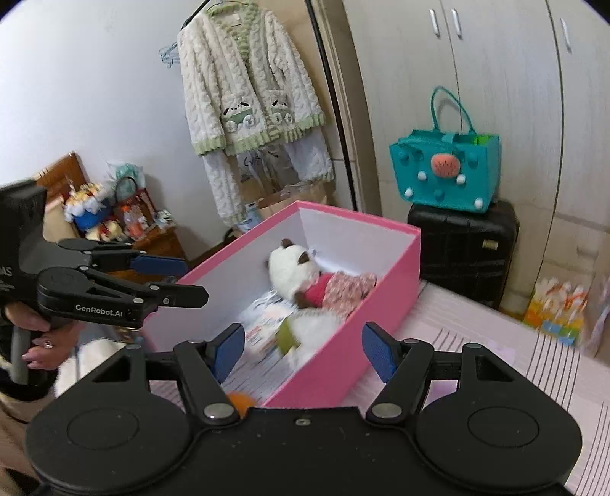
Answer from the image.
[INFO] point [126, 118] observed depth: 44 inches
[INFO] sensor-to-point [251, 235] distance: 15 inches
[INFO] point [317, 369] distance from point [68, 189]: 60 inches
[INFO] depth excess of point [317, 369] over point [286, 480]: 7 inches
